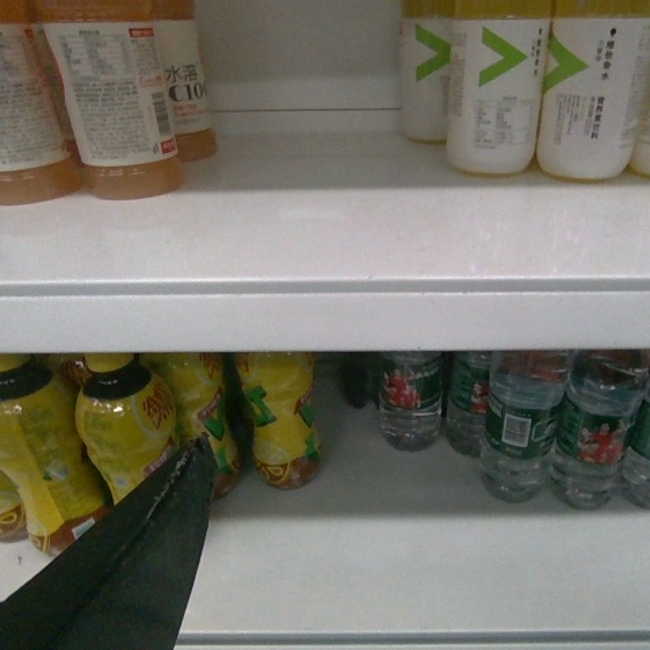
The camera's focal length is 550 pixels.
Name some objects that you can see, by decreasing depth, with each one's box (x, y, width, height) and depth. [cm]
1. clear water bottle: [446, 352, 46, 106]; 54.0 cm
2. clear water bottle: [379, 351, 62, 100]; 52.3 cm
3. yellow tea bottle: [236, 352, 85, 137]; 45.6 cm
4. yellow tea bottle: [142, 353, 99, 145]; 44.6 cm
5. clear water bottle: [481, 351, 89, 151]; 44.6 cm
6. yellow tea bottle: [399, 0, 55, 142]; 44.5 cm
7. clear water bottle: [550, 349, 99, 160]; 43.4 cm
8. yellow tea bottle: [152, 0, 65, 161]; 40.9 cm
9. yellow tea bottle: [76, 353, 100, 151]; 37.7 cm
10. yellow tea bottle: [447, 0, 104, 175]; 34.4 cm
11. yellow tea bottle: [37, 0, 147, 199]; 32.4 cm

